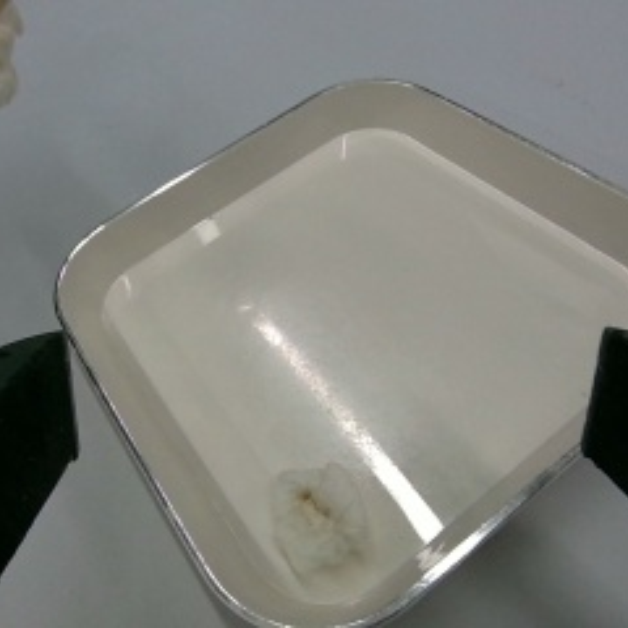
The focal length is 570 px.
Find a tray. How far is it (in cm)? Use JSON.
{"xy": [336, 310], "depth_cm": 17.7}
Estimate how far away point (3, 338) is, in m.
0.201
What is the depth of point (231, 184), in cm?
21.3
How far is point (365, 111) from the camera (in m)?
0.220
